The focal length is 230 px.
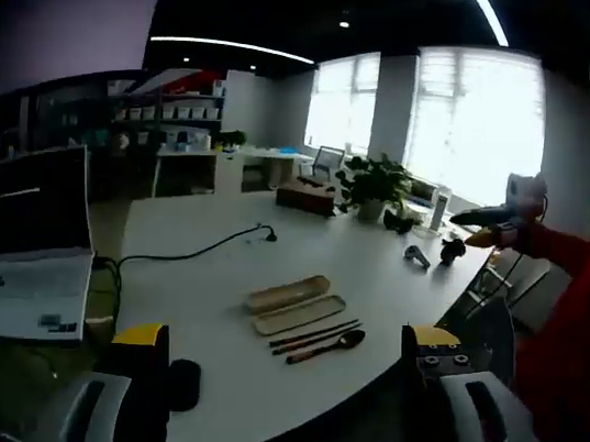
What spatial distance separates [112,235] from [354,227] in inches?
100.79

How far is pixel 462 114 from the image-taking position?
6.318ft

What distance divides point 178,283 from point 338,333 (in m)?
0.423

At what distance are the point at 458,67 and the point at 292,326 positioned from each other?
311.1 cm

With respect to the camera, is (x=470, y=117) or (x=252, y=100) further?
(x=252, y=100)

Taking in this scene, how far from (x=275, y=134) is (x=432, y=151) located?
4.195 meters

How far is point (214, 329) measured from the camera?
1.432ft

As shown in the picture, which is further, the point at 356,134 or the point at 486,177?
the point at 356,134

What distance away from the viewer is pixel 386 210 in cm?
121.7

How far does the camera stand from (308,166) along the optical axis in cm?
338.9

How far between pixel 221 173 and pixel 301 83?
3.107m

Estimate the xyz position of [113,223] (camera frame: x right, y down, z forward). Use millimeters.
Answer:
(-2294, 32, 2291)

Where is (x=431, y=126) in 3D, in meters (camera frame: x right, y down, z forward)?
(1.657, -1.144, 2.312)

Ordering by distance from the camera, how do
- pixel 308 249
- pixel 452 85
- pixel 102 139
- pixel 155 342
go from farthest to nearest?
pixel 102 139
pixel 452 85
pixel 308 249
pixel 155 342

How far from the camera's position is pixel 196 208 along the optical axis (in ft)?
3.419

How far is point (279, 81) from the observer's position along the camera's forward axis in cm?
530.9

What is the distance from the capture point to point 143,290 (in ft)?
1.590

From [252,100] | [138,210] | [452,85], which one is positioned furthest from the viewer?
[252,100]

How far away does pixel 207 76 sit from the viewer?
4.600 metres

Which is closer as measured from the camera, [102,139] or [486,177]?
[486,177]

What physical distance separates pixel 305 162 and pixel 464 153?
2246 mm

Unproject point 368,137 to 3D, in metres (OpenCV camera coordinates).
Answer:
(1.123, -1.267, 3.272)

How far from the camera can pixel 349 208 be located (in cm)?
121.3
